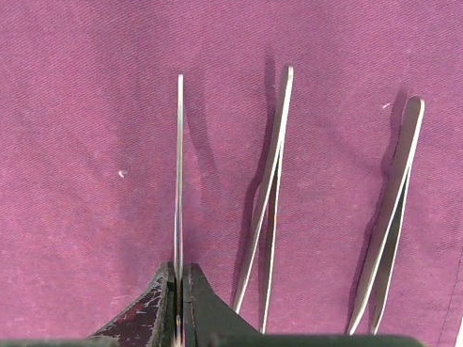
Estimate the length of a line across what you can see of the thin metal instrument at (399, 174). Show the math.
True span ~ 7.9 cm
Edges: (373, 289), (418, 97)
Span in the image = sqrt((418 - 373)**2 + (289 - 97)**2) = 197 px
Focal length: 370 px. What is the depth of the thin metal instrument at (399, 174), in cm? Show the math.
Distance = focal length * true span / span in the image = 370 * 7.9 / 197 = 14.8 cm
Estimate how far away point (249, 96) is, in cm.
13.2
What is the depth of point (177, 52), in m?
0.128
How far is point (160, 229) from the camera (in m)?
0.148
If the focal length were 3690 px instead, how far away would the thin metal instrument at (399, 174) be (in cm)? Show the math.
Distance = focal length * true span / span in the image = 3690 * 7.9 / 197 = 148.0 cm
